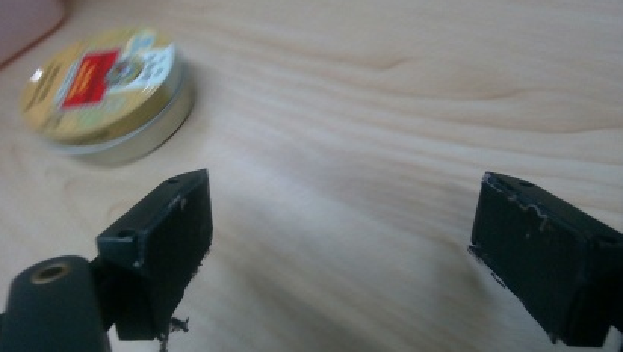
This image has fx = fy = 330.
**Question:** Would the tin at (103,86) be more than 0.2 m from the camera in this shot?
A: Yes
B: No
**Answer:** B

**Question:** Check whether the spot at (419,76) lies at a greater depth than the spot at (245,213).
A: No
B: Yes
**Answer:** B

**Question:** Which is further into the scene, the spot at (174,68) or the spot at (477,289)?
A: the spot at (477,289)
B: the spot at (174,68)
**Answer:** B

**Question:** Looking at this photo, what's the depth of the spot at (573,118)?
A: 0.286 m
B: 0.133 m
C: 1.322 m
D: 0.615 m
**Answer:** B

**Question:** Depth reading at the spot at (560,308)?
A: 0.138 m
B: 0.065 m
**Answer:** B

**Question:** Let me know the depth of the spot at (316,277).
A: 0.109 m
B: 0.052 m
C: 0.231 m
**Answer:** A

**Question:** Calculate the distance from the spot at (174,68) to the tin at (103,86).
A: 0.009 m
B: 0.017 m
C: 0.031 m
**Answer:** C

